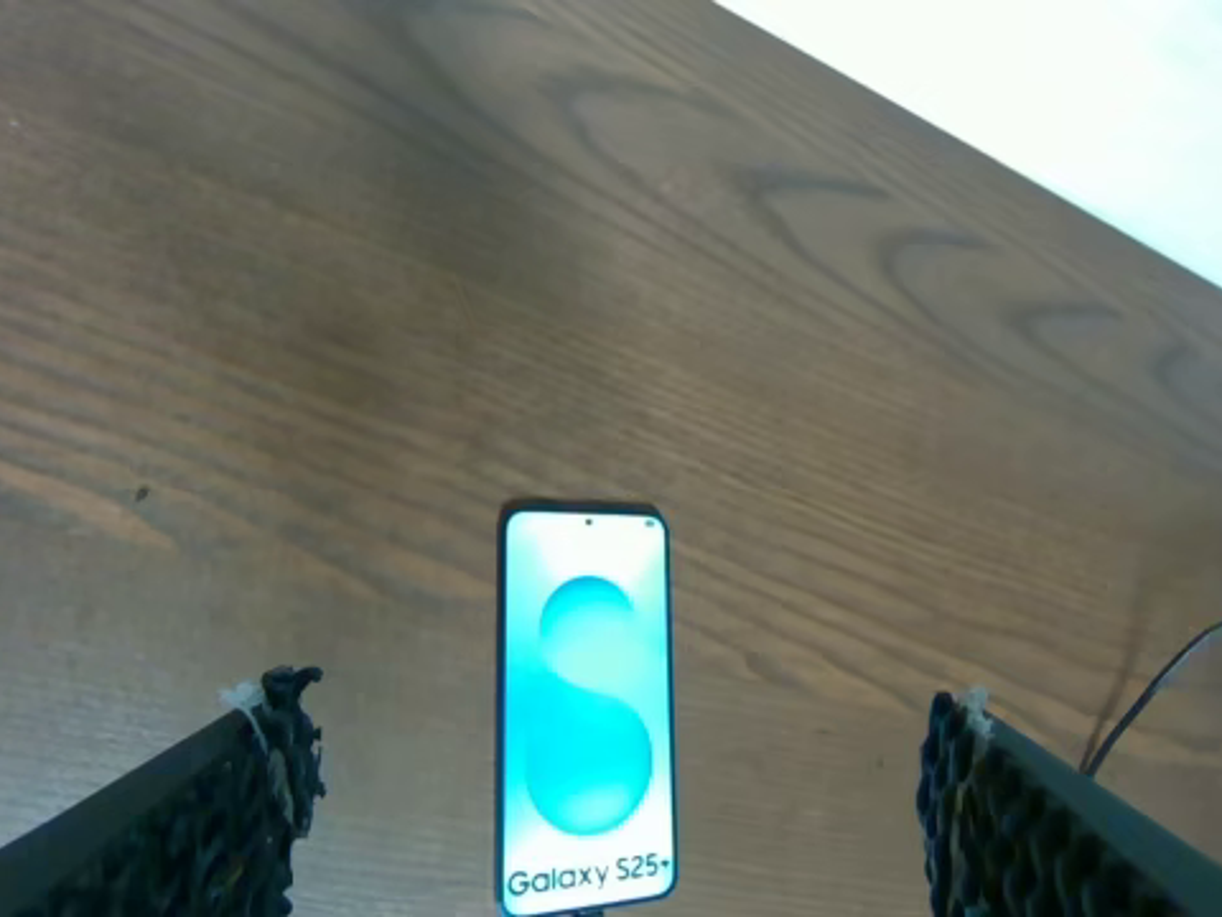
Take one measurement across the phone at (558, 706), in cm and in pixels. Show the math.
Actual size ≈ 7.4 cm
Opposite edges: (497, 706), (670, 706)
Size in pixels = 670 - 497 = 173 px
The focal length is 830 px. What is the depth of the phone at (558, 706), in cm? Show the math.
Distance = focal length × actual size / size in pixels = 830 × 7.4 / 173 = 35.5 cm
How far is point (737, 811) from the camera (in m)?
0.36
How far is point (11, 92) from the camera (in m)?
0.30
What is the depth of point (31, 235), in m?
0.29
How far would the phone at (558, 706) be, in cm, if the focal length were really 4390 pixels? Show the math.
Distance = focal length × actual size / size in pixels = 4390 × 7.4 / 173 = 187.8 cm
